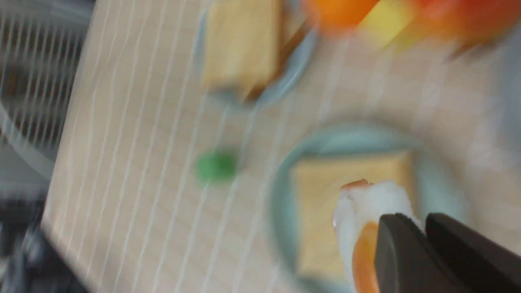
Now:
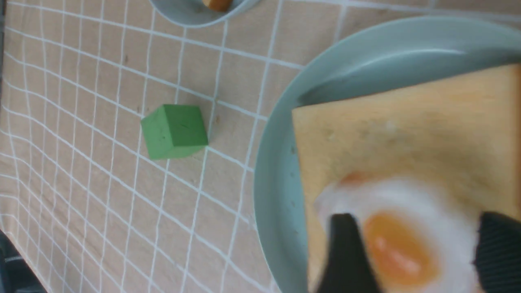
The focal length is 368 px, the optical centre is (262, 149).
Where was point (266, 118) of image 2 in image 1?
[275, 173]
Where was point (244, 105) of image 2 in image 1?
[261, 162]
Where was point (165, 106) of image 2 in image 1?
[210, 157]
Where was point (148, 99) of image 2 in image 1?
[195, 149]
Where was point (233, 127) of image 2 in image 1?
[253, 175]
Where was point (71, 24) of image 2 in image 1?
[140, 86]
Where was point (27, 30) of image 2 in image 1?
[99, 81]
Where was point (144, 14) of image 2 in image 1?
[200, 92]
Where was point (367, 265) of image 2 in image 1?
on the gripper
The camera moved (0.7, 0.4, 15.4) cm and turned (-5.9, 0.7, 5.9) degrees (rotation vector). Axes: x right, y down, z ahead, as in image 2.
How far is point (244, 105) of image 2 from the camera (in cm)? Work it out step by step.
Same point in image 1: (261, 162)
Lens distortion: small
With the camera's turn undone = (261, 162) rotated by (5.9, -0.7, -5.9) degrees = (256, 124)
Shift in y = 124 - 105 = 19 px
Pixels from centre = 124 - 149 = -25 px
Depth = (focal length * move down - pixels from centre * move ahead) / shift = (368 * 0.4 - (-25) * 15.4) / 19 = (147.2 - (-385)) / 19 = 532.2 / 19 = 28.0 cm
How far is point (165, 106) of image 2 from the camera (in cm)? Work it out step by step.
Same point in image 1: (210, 157)
Lens distortion: small
With the camera's turn undone = (210, 157) rotated by (5.9, -0.7, -5.9) degrees = (204, 125)
Shift in x = 204 - 165 = 39 px
Pixels from centre = 204 - 262 = -58 px
Depth = (focal length * move right - pixels from centre * move ahead) / shift = (368 * 0.7 - (-58) * 15.4) / 39 = (257.6 - (-893.2)) / 39 = 1150.8 / 39 = 29.5 cm
